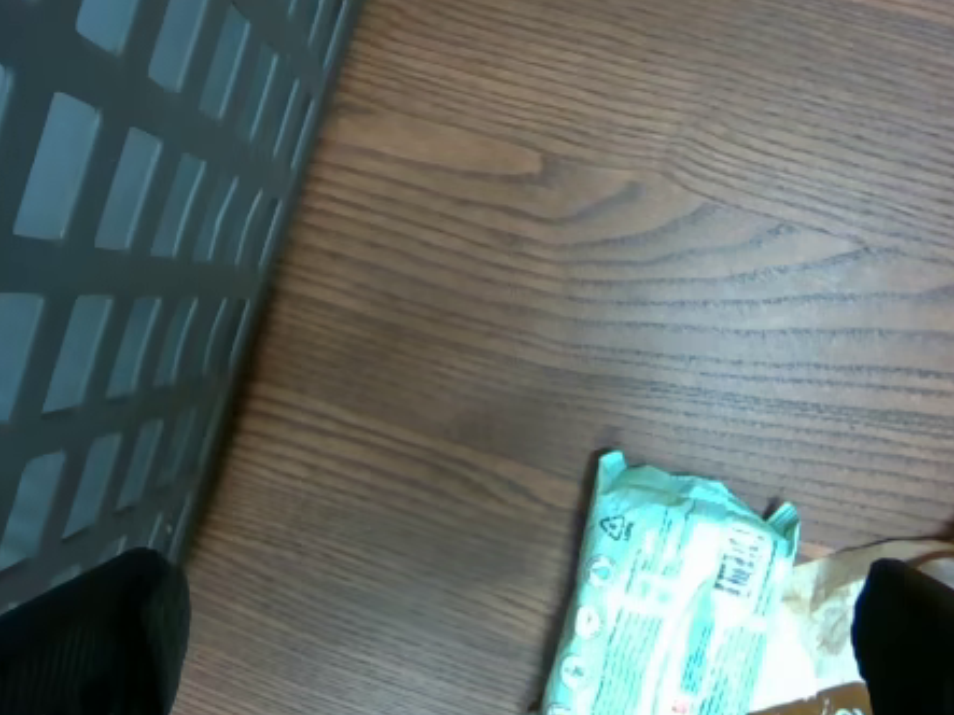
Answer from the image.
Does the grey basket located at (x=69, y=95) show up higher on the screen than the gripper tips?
Yes.

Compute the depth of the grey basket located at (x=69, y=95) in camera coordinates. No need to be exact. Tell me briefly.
12 centimeters from the camera.

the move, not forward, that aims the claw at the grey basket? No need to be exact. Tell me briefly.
Roughly 8 centimeters left and 6 centimeters up.

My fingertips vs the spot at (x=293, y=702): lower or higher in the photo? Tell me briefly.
In the photo, the fingertips appear higher than the spot at (x=293, y=702).

